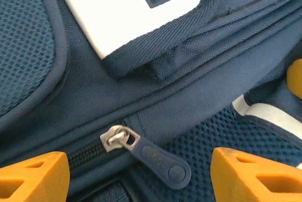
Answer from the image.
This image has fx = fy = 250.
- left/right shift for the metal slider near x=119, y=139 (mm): left: 8
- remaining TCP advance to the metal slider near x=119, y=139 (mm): 12
